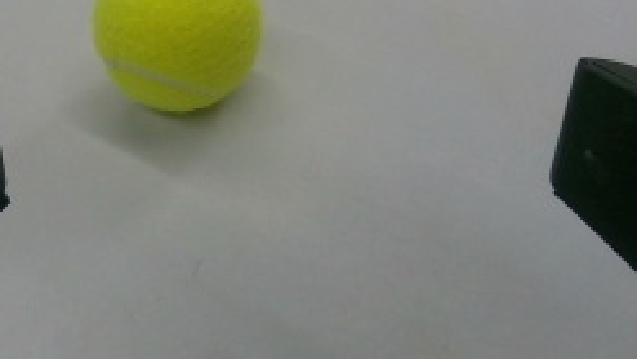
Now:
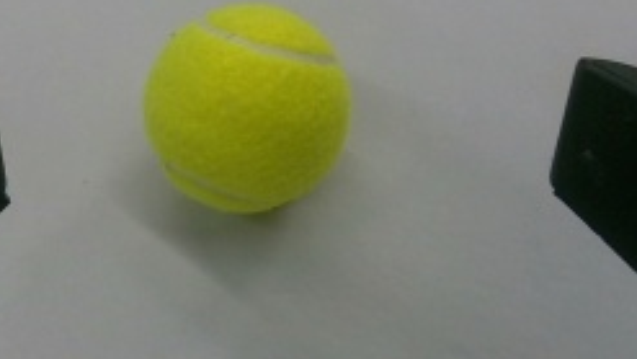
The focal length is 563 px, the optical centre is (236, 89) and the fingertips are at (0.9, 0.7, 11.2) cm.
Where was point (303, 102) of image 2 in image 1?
out of view
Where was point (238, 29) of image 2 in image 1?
out of view
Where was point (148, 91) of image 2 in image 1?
[96, 5]
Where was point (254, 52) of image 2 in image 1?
out of view
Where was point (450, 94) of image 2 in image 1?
[349, 33]
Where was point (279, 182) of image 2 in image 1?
[206, 65]
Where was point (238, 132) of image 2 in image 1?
[172, 19]
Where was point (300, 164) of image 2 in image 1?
[223, 50]
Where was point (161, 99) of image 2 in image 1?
[108, 6]
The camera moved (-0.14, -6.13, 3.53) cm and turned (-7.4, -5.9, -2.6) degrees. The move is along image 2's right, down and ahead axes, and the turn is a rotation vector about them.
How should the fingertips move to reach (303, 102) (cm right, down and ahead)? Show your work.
In image 1: out of view, so can't triangulate
Depth ≈ 16.0 cm
Right of the camera = (x - centre x) × depth / focal length = (303 - 236) × 16.0 / 563 = 1.9 cm
Down from the camera = (y - centre y) × depth / focal length = (102 - 89) × 16.0 / 563 = 0.4 cm
From the fingertips = (right, down, depth) - fingertips = (1.9, 0.4, 16.0) - (0.9, 0.7, 11.2) = (1.0, -0.3, 4.8) cm
If I closed now, would that point be between the fingertips? no
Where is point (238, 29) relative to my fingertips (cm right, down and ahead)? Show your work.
In image 1: out of view, so can't triangulate
Depth ≈ 16.5 cm
Right of the camera = (x - centre x) × depth / focal length = (238 - 236) × 16.5 / 563 = 0.1 cm
Down from the camera = (y - centre y) × depth / focal length = (29 - 89) × 16.5 / 563 = -1.8 cm
From the fingertips = (right, down, depth) - fingertips = (0.1, -1.8, 16.5) - (0.9, 0.7, 11.2) = (-0.8, -2.5, 5.3) cm
If I closed now, would that point be between the fingertips? no
